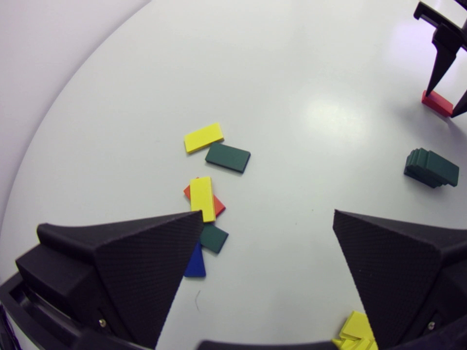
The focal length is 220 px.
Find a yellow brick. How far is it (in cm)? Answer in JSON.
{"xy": [203, 136], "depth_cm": 22.5}
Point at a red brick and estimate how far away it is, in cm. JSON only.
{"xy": [436, 103], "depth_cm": 20.8}
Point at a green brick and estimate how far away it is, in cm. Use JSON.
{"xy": [227, 157], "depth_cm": 21.3}
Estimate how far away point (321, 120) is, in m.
0.224
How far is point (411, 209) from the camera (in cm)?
17.6
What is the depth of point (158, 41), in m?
0.332
